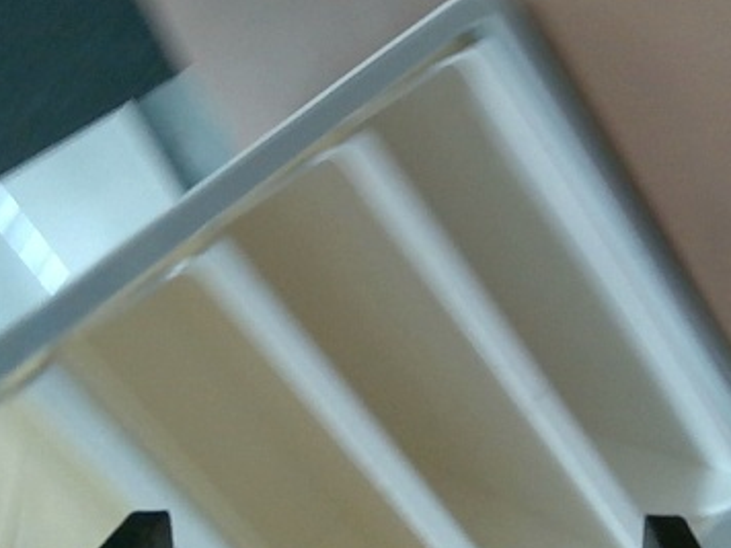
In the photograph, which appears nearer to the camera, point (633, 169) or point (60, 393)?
point (60, 393)

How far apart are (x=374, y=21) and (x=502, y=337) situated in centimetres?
19.6

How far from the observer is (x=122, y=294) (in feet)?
0.888

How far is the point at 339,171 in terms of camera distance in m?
0.326

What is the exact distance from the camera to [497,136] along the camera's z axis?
34.7 cm

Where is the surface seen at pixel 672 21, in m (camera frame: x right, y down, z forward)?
(0.107, -0.088, 0.264)

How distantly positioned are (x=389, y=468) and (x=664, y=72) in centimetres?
18.0

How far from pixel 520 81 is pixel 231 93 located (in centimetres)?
39.9

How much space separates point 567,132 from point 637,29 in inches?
2.20

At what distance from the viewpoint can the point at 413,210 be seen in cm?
30.8

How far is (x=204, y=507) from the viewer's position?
10.96 inches

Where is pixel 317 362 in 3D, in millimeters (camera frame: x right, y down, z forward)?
(-17, 32, 292)

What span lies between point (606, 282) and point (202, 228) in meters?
0.183

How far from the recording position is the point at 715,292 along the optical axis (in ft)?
1.107

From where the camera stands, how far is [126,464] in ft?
0.879

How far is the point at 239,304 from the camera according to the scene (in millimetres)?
285

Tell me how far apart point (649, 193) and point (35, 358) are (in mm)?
243

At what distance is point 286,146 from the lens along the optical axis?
0.285m

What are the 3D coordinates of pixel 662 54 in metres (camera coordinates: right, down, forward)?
(0.108, -0.080, 0.277)
